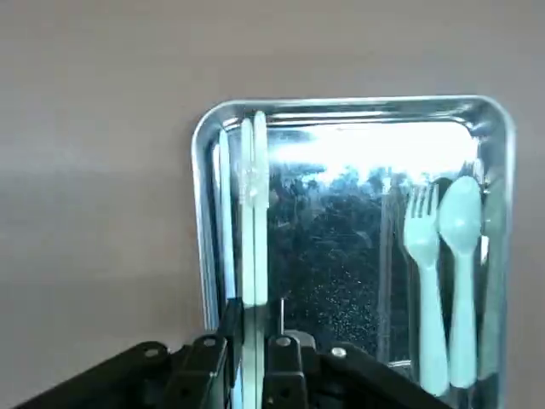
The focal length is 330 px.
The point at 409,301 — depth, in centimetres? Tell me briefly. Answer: 23.8 cm or so.
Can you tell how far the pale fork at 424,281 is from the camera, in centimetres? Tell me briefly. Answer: Somewhere near 23.4 cm.
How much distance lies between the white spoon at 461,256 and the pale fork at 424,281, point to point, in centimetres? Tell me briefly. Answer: 3.2 cm
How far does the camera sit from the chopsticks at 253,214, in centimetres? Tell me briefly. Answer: About 16.2 cm.
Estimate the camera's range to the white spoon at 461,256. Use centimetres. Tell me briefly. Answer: About 23.5 cm.
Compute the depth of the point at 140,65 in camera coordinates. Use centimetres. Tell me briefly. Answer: It's 20.5 cm away.
